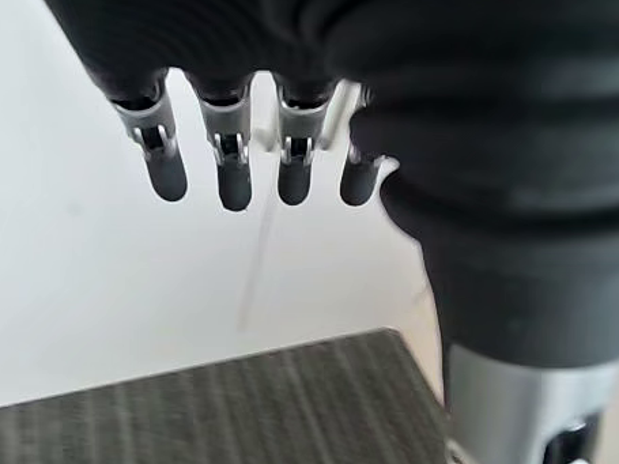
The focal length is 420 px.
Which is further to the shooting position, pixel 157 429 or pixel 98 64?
pixel 157 429

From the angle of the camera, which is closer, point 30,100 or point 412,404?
point 30,100

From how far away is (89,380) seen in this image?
0.678 m

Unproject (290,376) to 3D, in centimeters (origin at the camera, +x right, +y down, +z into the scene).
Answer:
(-3.8, 28.4, 80.1)

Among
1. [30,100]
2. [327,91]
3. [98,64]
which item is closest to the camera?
[98,64]

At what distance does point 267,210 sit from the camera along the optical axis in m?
0.529

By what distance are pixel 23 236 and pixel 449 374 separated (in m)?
0.492

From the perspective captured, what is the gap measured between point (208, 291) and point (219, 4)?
1.883ft

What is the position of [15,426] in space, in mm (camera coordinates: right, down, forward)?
(-466, 307, 617)

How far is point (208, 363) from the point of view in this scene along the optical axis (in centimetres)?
77.8

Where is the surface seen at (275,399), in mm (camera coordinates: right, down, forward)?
(-65, 315, 760)

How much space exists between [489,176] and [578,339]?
2.1 centimetres

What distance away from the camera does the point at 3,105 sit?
342mm

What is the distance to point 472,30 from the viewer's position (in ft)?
0.152

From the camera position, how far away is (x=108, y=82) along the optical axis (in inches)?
3.95

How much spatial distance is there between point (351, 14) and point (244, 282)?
584mm

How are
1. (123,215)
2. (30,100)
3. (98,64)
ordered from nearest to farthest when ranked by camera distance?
(98,64)
(30,100)
(123,215)

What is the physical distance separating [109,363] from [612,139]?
0.753 meters

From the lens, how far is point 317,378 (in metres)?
0.813

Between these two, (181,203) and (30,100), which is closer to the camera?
(30,100)

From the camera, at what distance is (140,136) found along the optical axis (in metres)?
0.141

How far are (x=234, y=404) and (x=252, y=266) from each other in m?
0.301

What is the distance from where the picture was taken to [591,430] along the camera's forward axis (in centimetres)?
5.3
